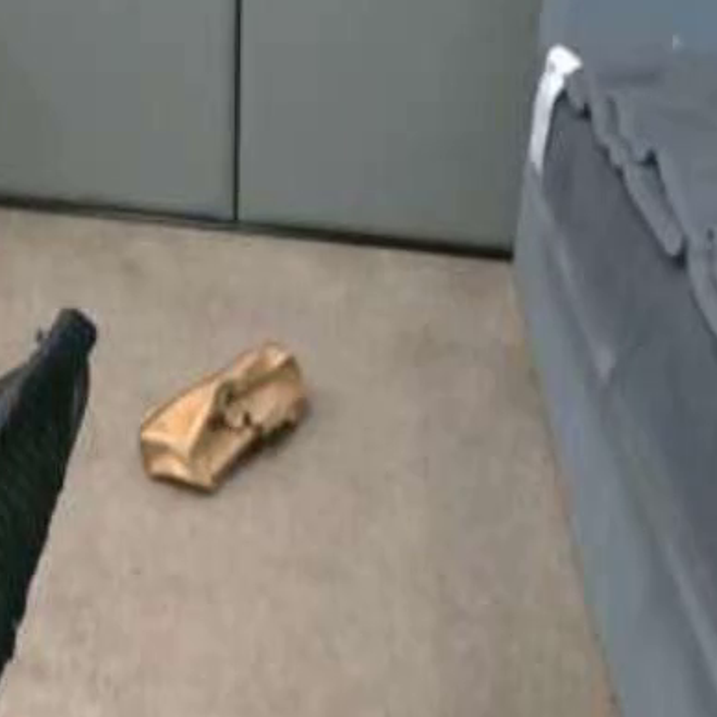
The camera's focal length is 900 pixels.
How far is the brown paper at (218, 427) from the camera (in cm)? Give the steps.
Physical span ≈ 17.7 cm
Edge pixels: (147, 472), (302, 375)
Apparent span = √((302 − 147)² + (472 − 375)²) = 183 px
Distance from the camera = focal length × physical span ÷ apparent span = 900 × 17.7 ÷ 183 = 87.0 cm
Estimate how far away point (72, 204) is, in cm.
128.6
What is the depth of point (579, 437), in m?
0.79
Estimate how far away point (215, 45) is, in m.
1.22
